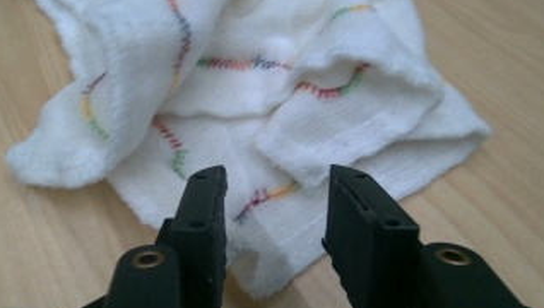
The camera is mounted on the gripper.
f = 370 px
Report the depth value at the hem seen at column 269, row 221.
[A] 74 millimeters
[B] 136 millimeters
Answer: B
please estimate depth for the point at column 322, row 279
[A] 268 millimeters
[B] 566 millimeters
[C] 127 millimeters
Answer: C
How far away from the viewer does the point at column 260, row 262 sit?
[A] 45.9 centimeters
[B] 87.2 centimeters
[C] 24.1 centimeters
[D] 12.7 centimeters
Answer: D
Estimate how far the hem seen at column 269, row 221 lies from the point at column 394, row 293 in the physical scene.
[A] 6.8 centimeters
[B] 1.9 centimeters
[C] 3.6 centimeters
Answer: A
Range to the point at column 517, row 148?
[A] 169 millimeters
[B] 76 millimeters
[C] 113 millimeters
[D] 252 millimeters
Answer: A
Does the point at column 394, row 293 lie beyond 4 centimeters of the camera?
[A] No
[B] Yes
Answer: B
